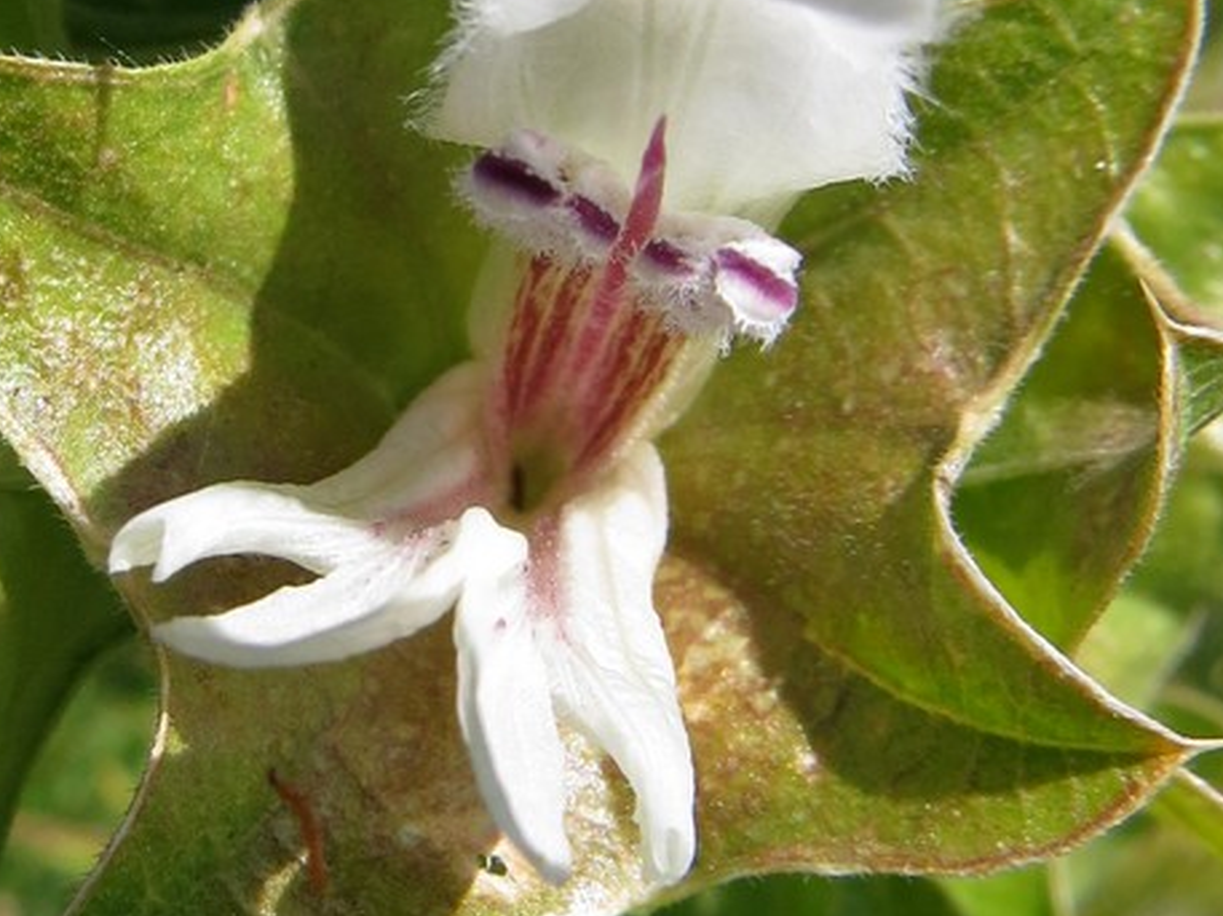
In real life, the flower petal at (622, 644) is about 1.2 cm long.
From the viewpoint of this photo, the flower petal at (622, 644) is 11.8 cm away.
